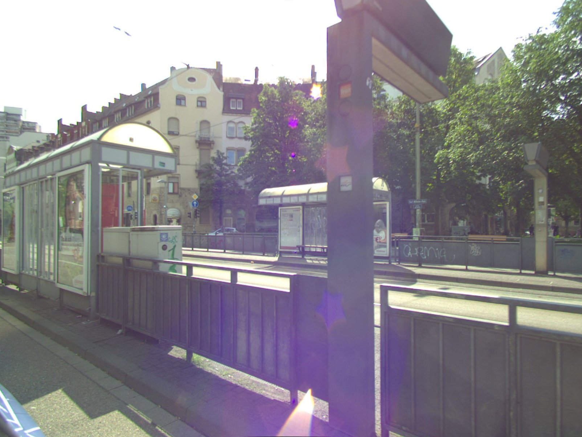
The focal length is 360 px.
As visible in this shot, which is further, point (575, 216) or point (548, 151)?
point (575, 216)

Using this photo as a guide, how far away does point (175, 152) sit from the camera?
6.23 m

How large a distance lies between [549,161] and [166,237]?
1751 cm

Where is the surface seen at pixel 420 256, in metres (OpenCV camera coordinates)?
(4.22, 1.20, 11.87)

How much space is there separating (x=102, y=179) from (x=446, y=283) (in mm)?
7953

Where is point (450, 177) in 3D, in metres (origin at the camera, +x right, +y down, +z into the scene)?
(10.31, -2.59, 23.44)

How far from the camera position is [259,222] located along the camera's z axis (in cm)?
4483

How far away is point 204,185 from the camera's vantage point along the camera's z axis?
39.7 m

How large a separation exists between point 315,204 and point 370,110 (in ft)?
41.0

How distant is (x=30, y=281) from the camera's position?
7.18 m

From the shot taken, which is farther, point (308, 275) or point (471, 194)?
point (471, 194)

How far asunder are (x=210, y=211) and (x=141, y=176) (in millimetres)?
37755

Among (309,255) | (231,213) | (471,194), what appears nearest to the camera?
(309,255)

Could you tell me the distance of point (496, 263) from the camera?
1045 cm

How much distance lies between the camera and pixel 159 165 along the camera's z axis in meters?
6.03

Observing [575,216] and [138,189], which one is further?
[575,216]

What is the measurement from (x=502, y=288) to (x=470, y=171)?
58.5ft

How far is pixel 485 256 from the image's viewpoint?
10.6 metres

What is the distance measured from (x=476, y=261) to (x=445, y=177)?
1401 centimetres

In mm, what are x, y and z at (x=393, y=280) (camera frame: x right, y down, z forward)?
(2777, 1630, 9862)

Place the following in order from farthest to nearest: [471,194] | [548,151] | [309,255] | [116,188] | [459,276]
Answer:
[471,194] → [548,151] → [309,255] → [459,276] → [116,188]

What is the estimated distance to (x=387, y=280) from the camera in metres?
10.1

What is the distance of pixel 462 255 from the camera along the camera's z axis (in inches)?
434
